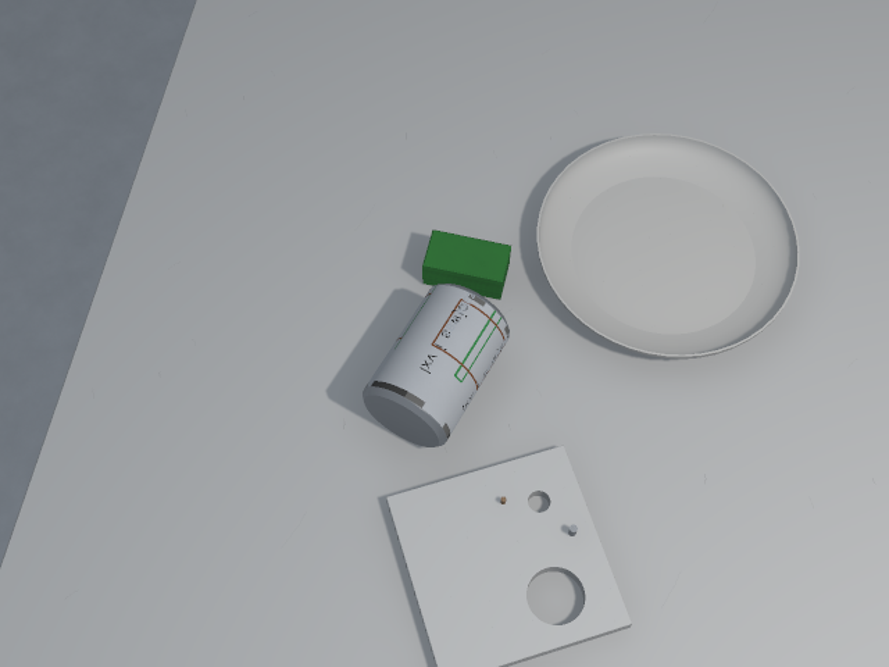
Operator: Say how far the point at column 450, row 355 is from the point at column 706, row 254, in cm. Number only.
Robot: 26.3
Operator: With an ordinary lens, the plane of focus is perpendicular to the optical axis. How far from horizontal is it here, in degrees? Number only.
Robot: 27
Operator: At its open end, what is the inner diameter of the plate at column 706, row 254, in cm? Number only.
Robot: 21.6
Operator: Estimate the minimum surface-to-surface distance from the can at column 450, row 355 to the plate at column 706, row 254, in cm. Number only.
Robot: 5.6
